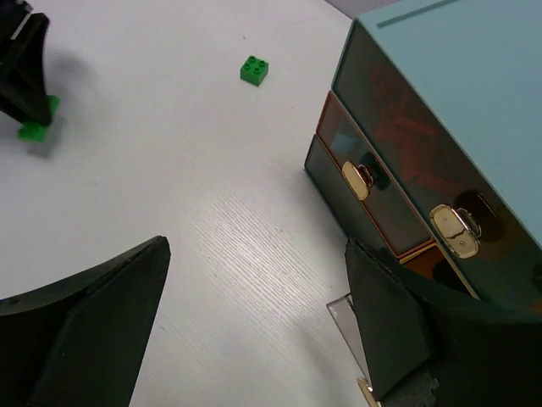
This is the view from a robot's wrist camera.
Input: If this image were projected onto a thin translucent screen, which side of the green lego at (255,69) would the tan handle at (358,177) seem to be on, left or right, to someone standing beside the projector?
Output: right
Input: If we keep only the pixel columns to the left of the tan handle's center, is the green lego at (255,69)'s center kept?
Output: yes
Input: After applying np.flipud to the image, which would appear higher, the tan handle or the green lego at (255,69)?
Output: the tan handle
